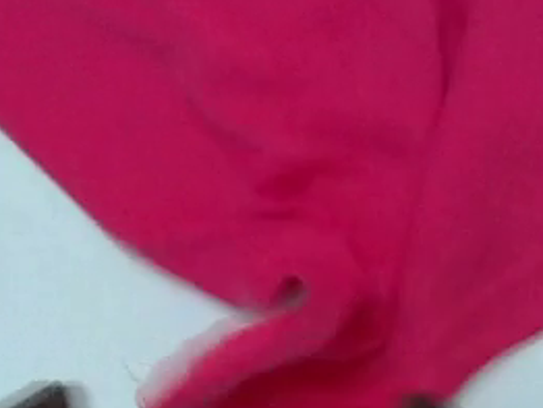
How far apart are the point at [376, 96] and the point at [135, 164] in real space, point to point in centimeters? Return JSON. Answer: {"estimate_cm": 8.5}
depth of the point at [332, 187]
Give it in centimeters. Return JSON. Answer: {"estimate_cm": 26.2}
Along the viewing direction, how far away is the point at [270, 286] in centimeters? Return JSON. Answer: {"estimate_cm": 25.2}
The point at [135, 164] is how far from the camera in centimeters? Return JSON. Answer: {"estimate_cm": 28.5}
